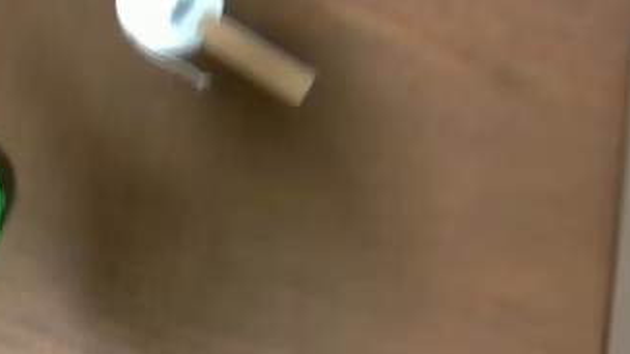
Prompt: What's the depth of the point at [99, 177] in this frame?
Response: Roughly 26.8 cm

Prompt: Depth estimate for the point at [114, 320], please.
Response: Roughly 25.5 cm

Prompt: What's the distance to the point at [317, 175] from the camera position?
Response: Roughly 29.8 cm

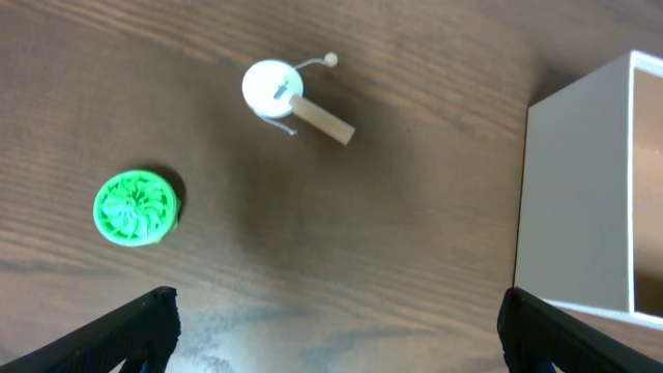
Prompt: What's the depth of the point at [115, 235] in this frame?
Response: Roughly 22.2 cm

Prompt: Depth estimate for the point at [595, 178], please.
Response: Roughly 24.7 cm

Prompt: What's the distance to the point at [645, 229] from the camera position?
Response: Roughly 32.8 cm

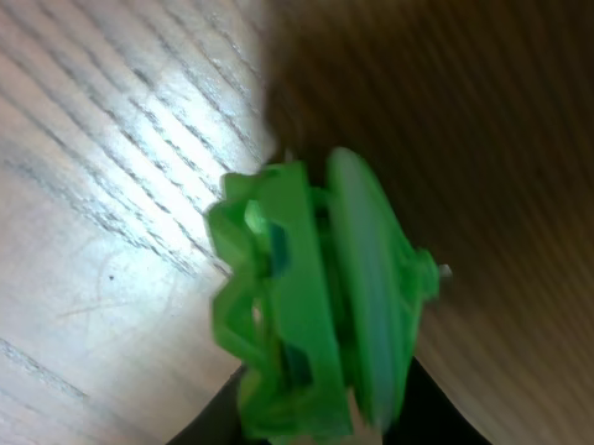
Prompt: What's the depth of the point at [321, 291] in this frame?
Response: Roughly 6.3 cm

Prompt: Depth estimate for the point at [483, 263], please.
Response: Roughly 10.5 cm

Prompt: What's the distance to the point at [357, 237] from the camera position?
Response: Roughly 6.7 cm

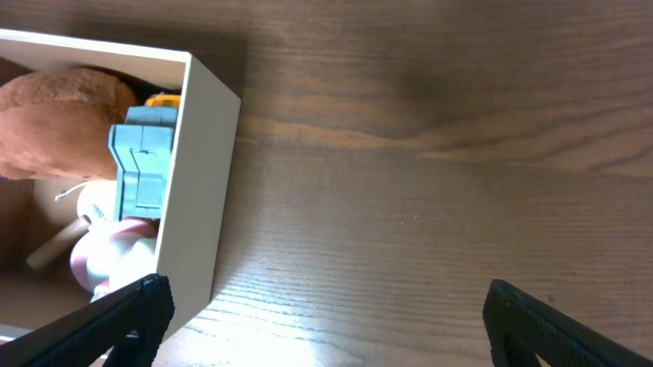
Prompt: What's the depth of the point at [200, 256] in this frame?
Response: Roughly 25.3 cm

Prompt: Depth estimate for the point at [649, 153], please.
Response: Roughly 27.5 cm

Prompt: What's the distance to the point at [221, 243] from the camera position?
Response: Roughly 29.4 cm

